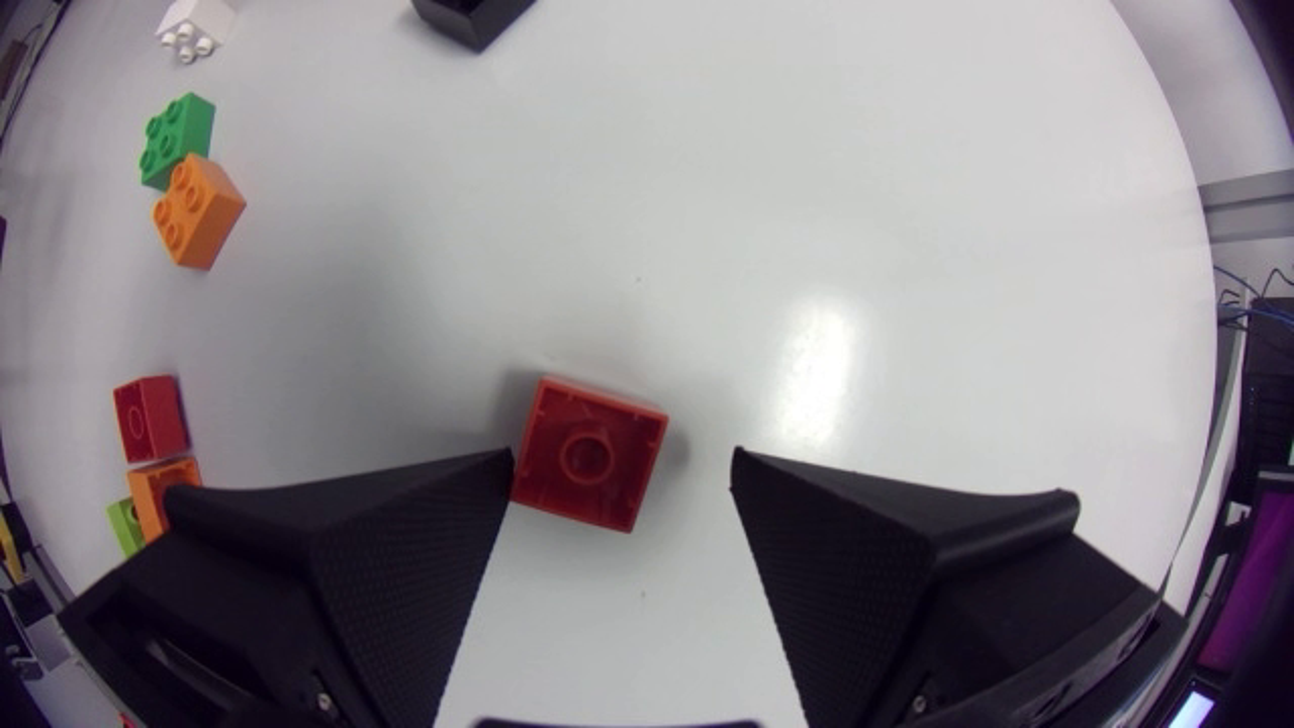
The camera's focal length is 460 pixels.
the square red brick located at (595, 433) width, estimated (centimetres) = 3
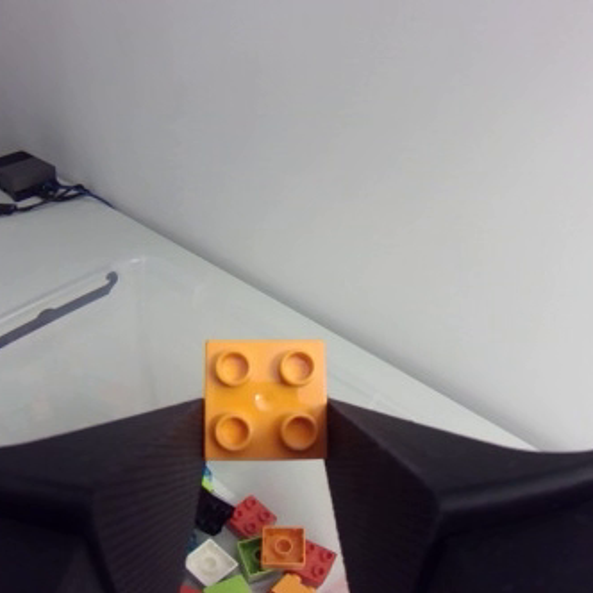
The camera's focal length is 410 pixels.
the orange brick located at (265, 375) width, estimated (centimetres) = 3
